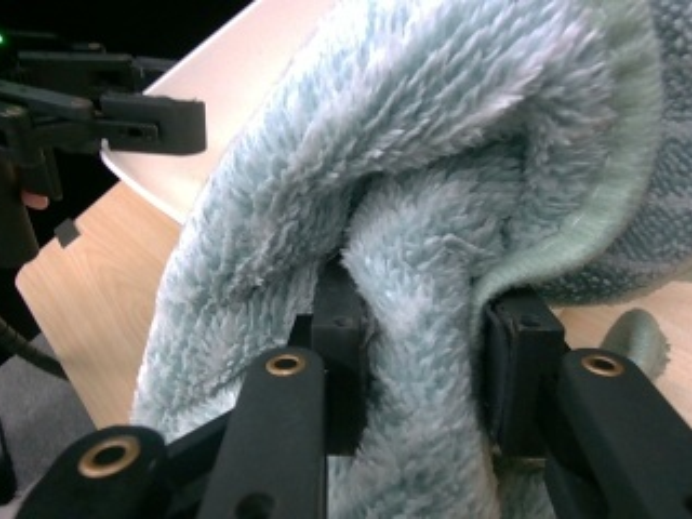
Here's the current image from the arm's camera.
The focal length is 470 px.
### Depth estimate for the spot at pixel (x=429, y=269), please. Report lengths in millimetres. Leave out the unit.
76

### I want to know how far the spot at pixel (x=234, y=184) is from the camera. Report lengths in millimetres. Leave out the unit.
76

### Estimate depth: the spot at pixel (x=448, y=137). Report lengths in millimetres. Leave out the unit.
67

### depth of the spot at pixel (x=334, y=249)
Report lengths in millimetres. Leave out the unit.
87

